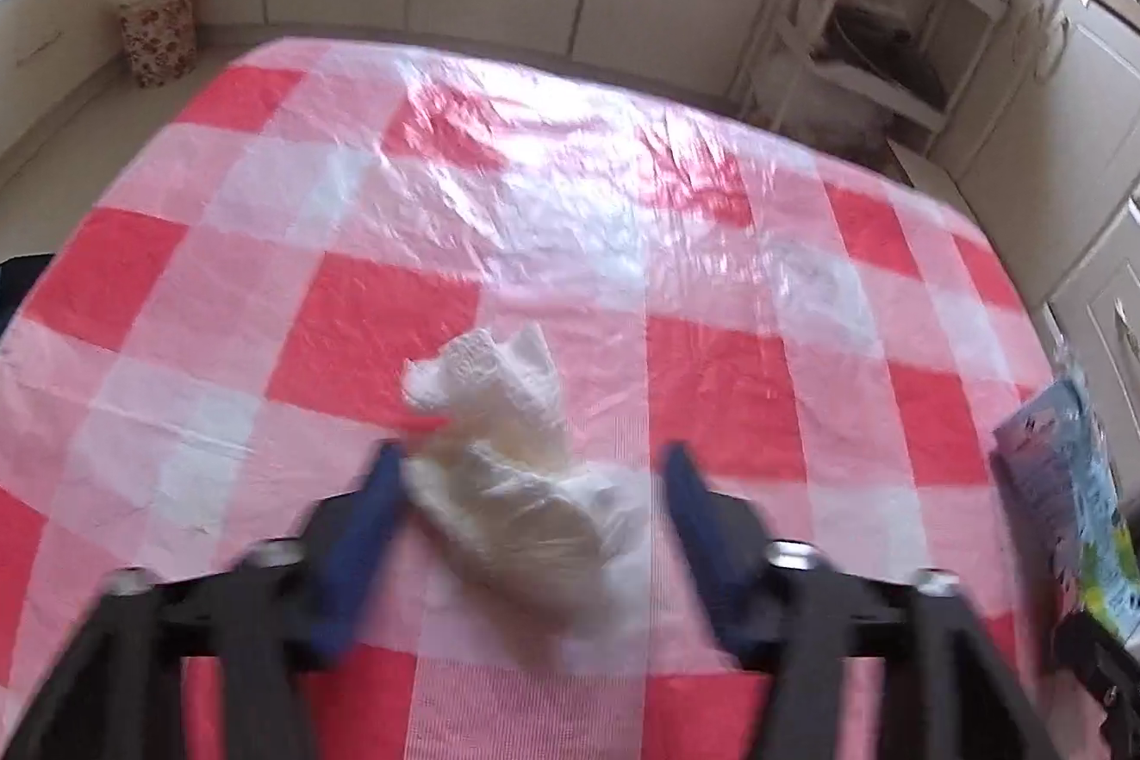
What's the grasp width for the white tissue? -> 3.6 cm.
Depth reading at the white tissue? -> 10.9 cm.
